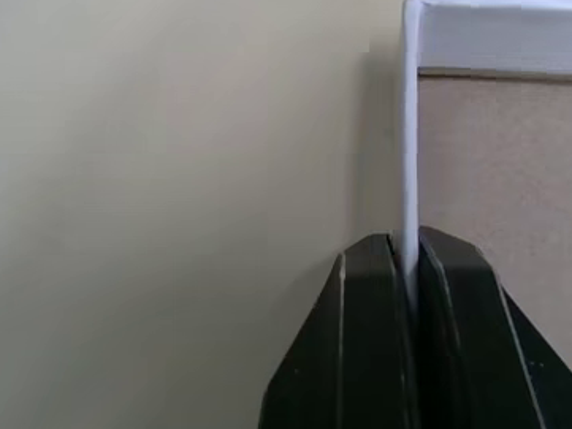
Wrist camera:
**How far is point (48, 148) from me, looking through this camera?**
11.8 centimeters

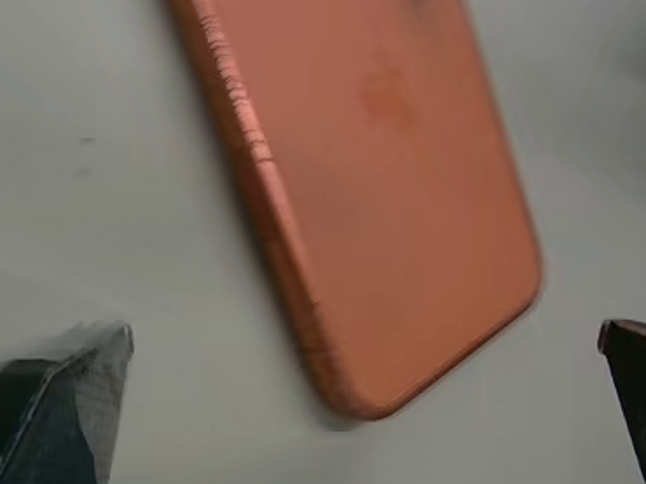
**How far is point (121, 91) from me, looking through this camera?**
11.2 centimeters

